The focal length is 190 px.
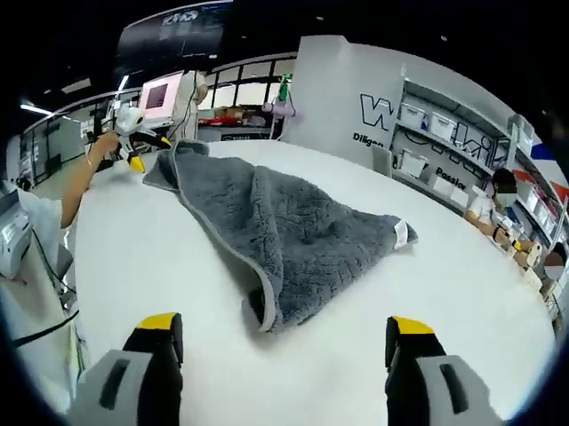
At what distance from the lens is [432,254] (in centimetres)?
30.1

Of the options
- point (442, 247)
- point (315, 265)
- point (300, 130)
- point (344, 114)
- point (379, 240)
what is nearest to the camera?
point (315, 265)

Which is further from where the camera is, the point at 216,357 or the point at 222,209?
the point at 222,209

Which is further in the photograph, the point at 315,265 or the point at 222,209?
the point at 222,209

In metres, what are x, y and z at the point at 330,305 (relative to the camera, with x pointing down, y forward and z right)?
(0.080, 0.178, 0.046)

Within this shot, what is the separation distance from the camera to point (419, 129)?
1.33m

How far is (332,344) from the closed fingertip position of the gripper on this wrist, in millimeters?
59

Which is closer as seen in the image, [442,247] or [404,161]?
[442,247]

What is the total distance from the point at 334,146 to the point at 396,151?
908mm

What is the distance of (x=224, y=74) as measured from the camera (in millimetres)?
3532

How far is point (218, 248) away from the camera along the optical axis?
0.729 feet

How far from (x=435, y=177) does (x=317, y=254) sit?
2207 mm

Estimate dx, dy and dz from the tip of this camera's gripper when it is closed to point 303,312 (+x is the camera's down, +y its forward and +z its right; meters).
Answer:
(0.013, 0.012, 0.003)

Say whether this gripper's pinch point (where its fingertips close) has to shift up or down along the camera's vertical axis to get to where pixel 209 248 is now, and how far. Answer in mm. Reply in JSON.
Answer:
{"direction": "up", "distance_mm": 30}

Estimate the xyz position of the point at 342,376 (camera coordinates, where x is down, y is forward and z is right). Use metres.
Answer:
(0.122, 0.113, 0.047)

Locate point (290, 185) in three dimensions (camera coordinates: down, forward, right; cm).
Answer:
(-6.8, 29.1, 0.8)

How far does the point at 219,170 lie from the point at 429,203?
34.54 inches

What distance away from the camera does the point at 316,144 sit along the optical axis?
256.9 cm

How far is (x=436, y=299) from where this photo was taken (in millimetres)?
194

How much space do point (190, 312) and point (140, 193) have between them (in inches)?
12.59

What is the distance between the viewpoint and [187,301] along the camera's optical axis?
0.495ft

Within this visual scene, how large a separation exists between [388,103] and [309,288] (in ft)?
9.11

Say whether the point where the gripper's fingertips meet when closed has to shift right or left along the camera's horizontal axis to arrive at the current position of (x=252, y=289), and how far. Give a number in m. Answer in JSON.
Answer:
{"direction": "left", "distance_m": 0.045}

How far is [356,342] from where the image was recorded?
0.467 ft

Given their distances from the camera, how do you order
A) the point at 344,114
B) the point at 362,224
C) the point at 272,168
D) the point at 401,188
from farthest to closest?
1. the point at 344,114
2. the point at 401,188
3. the point at 272,168
4. the point at 362,224

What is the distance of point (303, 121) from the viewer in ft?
8.21

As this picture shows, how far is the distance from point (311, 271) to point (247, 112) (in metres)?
2.92
